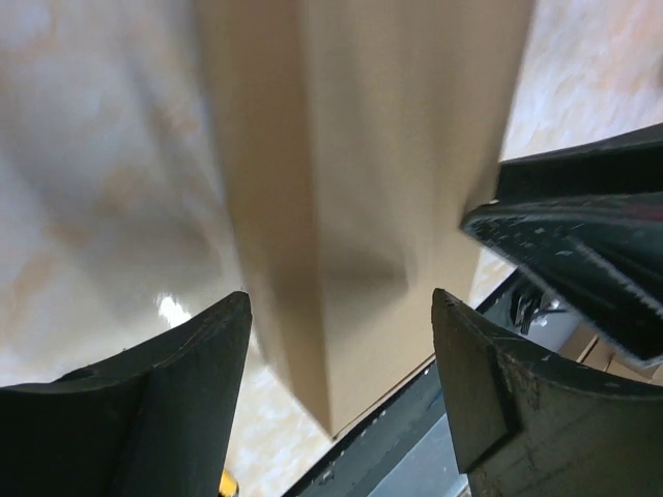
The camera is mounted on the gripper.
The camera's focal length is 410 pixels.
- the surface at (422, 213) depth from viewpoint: 13.6 centimeters
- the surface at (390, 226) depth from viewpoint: 12.7 centimeters
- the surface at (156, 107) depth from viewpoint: 11.6 centimeters
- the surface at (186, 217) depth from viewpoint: 13.9 centimeters
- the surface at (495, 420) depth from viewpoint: 8.6 centimeters
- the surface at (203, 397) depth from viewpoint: 9.9 centimeters
